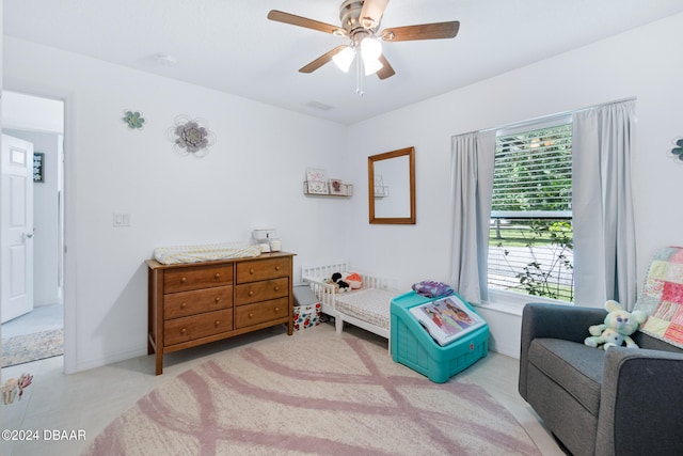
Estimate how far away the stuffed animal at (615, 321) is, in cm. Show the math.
Endpoints: (588, 328), (638, 347)
Real size ≈ 31.0 cm
Size in the image = √((638 - 588)² + (347 - 328)²) = 53 px
Focal length ≈ 320 px
Depth = focal length × real size / size in the image = 320 × 31.0 / 53 = 187.2 cm
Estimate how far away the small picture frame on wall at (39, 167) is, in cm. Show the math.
Endpoints: (38, 152), (38, 183)
Real size ≈ 38.9 cm
Size in the image = 183 - 152 = 31 px
Depth = focal length × real size / size in the image = 320 × 38.9 / 31 = 401.5 cm
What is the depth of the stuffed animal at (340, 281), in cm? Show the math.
Endpoints: (332, 273), (346, 291)
Real size ≈ 25.0 cm
Size in the image = √((346 - 332)² + (291 - 273)²) = 23 px
Depth = focal length × real size / size in the image = 320 × 25.0 / 23 = 347.8 cm
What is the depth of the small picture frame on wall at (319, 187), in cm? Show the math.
Endpoints: (306, 187), (329, 187)
Real size ≈ 27.1 cm
Size in the image = 329 - 306 = 23 px
Depth = focal length × real size / size in the image = 320 × 27.1 / 23 = 377.0 cm
